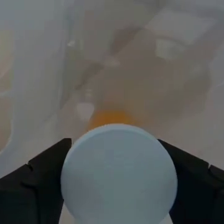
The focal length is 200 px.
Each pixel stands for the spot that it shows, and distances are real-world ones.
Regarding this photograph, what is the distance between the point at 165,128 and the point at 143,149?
88mm

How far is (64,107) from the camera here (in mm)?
155

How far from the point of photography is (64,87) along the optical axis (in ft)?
0.490

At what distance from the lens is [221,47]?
136mm

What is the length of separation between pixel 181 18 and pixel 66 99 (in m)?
0.096

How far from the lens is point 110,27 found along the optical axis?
0.135 m

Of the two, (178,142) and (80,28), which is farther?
(178,142)

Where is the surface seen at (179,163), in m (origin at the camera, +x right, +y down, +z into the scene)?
(0.025, 0.019, 0.078)

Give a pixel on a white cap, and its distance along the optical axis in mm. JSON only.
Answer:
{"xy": [119, 171], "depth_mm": 72}

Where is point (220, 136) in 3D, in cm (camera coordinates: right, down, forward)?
(8.1, 1.8, 15.6)

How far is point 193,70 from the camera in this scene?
0.142 m

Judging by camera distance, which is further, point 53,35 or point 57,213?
point 53,35

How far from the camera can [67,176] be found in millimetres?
72

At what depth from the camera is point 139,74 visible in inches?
5.66

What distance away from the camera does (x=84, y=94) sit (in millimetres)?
150

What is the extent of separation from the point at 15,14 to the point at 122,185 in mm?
132

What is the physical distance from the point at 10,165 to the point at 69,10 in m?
0.139
